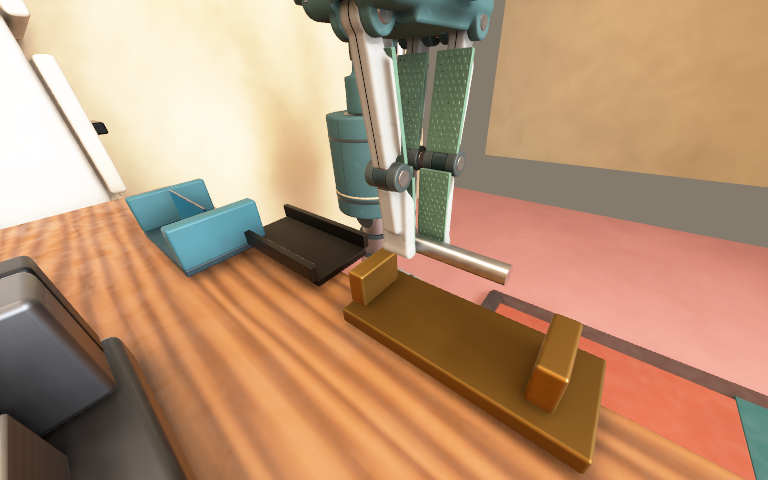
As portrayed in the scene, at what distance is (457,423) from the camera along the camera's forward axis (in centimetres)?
20.4

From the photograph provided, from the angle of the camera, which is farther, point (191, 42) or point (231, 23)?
point (231, 23)

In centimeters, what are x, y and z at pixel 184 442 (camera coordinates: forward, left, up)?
(20.3, 14.8, -15.0)

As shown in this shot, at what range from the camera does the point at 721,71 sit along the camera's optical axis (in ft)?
7.706

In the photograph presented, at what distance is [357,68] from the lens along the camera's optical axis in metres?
0.150

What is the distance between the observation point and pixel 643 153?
287.0cm

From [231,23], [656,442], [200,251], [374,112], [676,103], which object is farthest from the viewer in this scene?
[676,103]

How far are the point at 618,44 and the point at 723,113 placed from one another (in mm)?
1095

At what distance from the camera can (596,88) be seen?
9.463 ft

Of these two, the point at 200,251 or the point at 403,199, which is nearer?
the point at 403,199

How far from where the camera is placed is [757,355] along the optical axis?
108.8 centimetres

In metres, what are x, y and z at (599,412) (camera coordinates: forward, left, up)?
(0.191, -0.150, -0.120)

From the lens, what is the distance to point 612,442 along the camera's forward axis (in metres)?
0.189

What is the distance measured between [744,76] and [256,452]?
4.038 m

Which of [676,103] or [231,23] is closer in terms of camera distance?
[231,23]

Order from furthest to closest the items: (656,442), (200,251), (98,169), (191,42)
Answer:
1. (191,42)
2. (98,169)
3. (200,251)
4. (656,442)

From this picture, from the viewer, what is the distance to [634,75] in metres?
2.675

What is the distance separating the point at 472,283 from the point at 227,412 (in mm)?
1468

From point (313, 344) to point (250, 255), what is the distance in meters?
0.215

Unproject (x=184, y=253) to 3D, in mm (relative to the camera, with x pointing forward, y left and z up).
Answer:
(360, 262, -18)

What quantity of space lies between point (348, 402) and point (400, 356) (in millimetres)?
59

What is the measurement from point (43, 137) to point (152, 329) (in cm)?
64.7

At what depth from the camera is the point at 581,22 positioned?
274.8cm
